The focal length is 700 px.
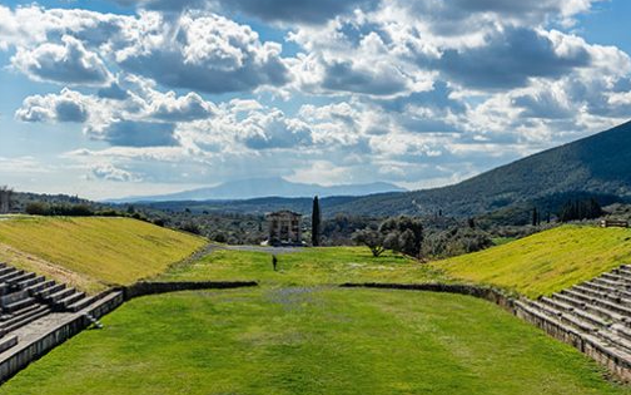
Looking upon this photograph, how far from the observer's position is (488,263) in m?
49.7

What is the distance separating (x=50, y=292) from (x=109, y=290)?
5611mm

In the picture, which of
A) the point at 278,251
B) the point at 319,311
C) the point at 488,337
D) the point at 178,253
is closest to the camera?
the point at 488,337

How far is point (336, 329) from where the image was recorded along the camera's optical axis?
91.9 ft

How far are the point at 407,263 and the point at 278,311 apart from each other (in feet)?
93.1

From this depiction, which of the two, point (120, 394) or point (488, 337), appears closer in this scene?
point (120, 394)

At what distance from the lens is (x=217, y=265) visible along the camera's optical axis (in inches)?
2204

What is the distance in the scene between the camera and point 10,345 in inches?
827

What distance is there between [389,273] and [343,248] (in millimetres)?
25478

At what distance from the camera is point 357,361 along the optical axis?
71.4 ft

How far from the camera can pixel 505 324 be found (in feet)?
100.0

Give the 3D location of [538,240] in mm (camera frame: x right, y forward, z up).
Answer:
(16617, 51893, -3246)

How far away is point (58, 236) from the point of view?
143ft

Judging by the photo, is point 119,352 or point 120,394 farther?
point 119,352

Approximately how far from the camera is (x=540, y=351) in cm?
2390

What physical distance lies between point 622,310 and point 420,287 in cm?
1739

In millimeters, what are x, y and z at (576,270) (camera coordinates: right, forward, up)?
(13399, 35745, -3780)

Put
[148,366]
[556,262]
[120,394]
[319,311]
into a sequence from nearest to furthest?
[120,394] → [148,366] → [319,311] → [556,262]

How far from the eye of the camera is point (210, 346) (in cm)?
2380

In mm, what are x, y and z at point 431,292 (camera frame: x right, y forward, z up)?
(7047, 42212, -5846)

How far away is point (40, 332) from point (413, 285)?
25.3m

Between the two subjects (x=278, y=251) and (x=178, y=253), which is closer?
(x=178, y=253)

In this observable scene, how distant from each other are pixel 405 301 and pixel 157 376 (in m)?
20.6
